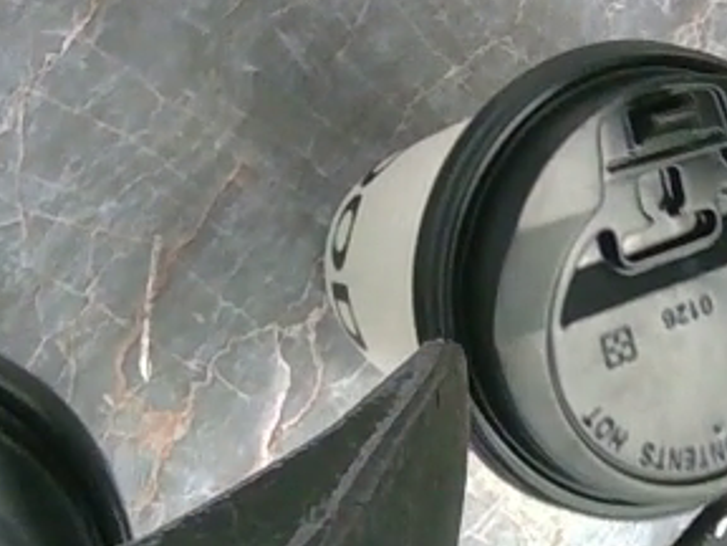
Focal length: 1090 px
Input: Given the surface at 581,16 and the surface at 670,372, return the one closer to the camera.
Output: surface at 670,372
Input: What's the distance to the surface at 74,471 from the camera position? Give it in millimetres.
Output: 170
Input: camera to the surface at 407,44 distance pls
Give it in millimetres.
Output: 302
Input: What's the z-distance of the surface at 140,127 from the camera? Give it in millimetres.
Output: 281
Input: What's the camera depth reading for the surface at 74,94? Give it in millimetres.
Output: 276
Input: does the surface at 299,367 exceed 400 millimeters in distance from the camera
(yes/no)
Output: No.
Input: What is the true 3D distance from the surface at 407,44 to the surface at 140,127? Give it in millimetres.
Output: 73
